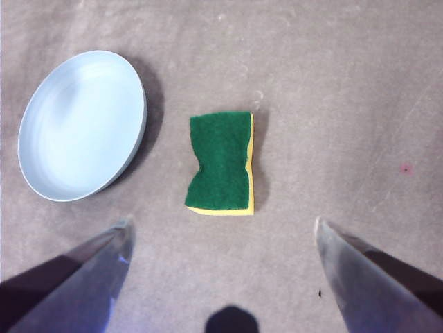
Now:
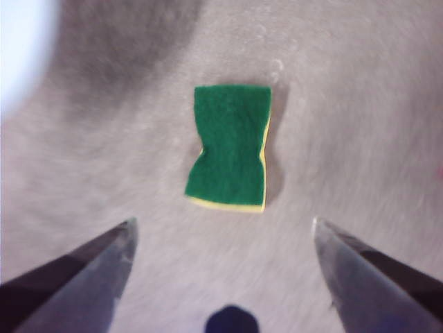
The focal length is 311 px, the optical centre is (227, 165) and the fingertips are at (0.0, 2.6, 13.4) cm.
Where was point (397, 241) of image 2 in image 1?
[371, 231]
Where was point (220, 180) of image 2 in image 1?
[212, 189]
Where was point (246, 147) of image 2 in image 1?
[233, 161]
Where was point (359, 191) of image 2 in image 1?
[333, 191]
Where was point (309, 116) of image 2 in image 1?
[287, 133]
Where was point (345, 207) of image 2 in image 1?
[323, 205]
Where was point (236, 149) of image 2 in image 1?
[224, 163]
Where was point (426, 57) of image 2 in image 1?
[380, 77]
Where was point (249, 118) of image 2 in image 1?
[234, 138]
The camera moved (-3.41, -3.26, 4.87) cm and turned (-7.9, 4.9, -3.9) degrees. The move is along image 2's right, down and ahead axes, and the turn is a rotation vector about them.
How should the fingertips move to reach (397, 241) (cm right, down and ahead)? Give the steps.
Match in image 1: (371, 231)
Lens distortion: small
Corrected for the turn = (371, 231) rotated by (7.9, -4.9, 3.9) degrees = (334, 194)
Parallax in x = 334 - 397 = -63 px
Pixels from centre = 334 - 227 = 107 px
Depth = (focal length * move right - pixels from centre * move ahead) / parallax = (311 * (-3.41) - 107 * 4.87) / (-63) = (-1060.51 - 521.09) / (-63) = -1581.6 / (-63) = 25.1 cm
Right of the camera: about 13.6 cm
Down from the camera: about 6.0 cm
From the fingertips = (right, down, depth) - fingertips = (13.6, 6.0, 25.1) - (0.0, 2.6, 13.4) = (13.6, 3.4, 11.7) cm
Is that point where the fingertips would close? no
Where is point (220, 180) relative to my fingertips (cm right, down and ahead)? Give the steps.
Match in image 1: (212, 189)
Lens distortion: small
Corrected for the turn = (212, 189) rotated by (7.9, -4.9, 3.9) degrees = (185, 144)
Parallax in y = 144 - 180 = -36 px
Pixels from centre = 144 - 165 = -21 px
Depth = (focal length * move down - pixels from centre * move ahead) / parallax = (311 * (-3.26) - (-21) * 4.87) / (-36) = (-1013.86 - (-102.27)) / (-36) = -911.59 / (-36) = 25.3 cm
Right of the camera = (x - centre x) * depth / focal length = (220 - 227) * 25.3 / 311 = -0.6 cm
Down from the camera = (y - centre y) * depth / focal length = (180 - 165) * 25.3 / 311 = 1.2 cm
From the fingertips = (right, down, depth) - fingertips = (-0.6, 1.2, 25.3) - (0.0, 2.6, 13.4) = (-0.6, -1.4, 11.9) cm
Is that point where the fingertips would close? no
